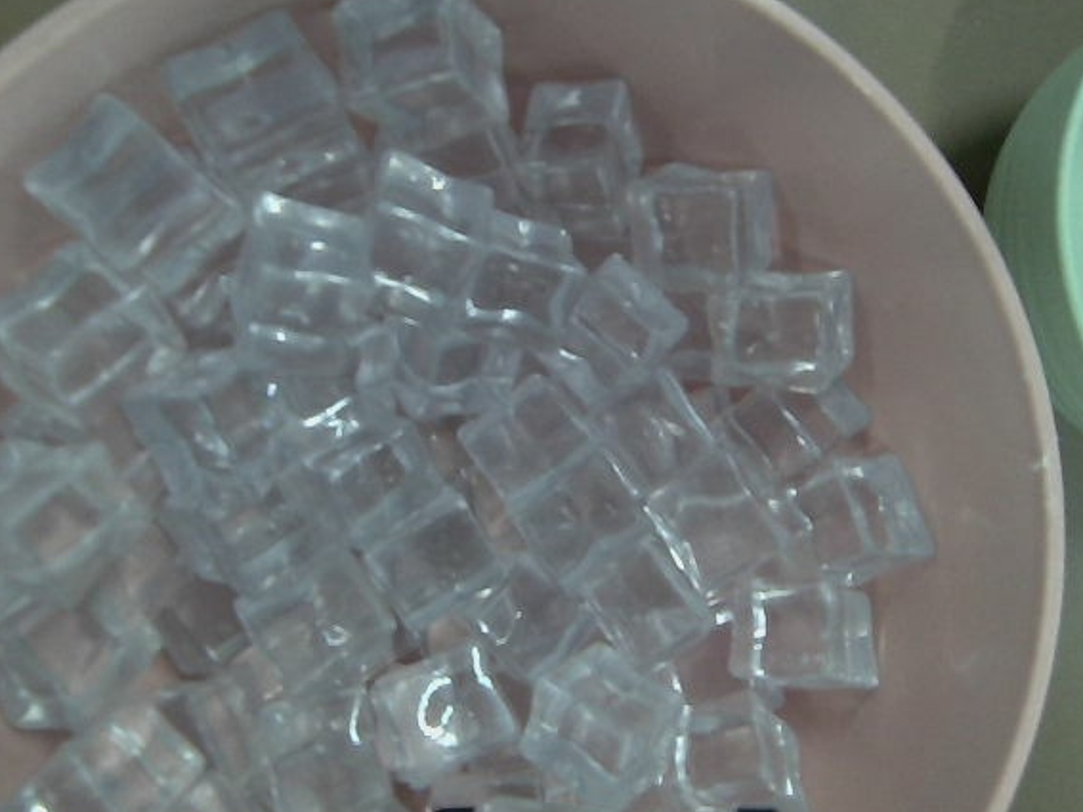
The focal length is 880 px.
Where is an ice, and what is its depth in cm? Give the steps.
Pixel: (256, 98)
Opposite edges: (228, 35), (305, 201)
Span in pixels = sqrt((305 - 228)^2 + (201 - 35)^2) = 183 px
Real span ≈ 3.2 cm
Depth = focal length * real span / span in pixels = 880 * 3.2 / 183 = 15.4 cm
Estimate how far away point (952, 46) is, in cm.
26.8
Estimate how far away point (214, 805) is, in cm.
16.9
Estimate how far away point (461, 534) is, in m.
0.19
